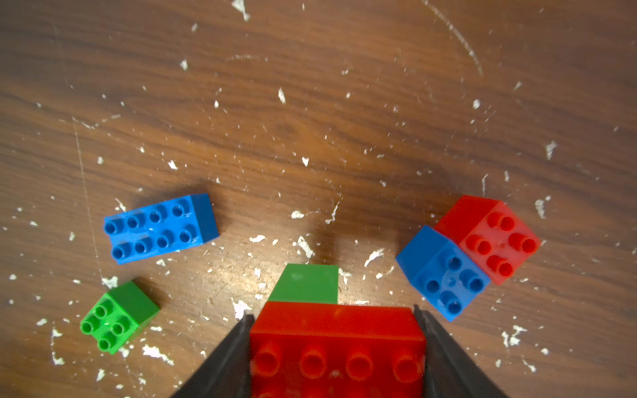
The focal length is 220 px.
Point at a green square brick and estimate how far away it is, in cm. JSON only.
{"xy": [124, 310], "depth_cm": 15.6}
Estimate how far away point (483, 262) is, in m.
0.123
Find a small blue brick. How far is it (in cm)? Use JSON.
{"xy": [167, 227], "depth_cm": 14.8}
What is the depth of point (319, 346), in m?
0.075
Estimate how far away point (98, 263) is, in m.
0.174
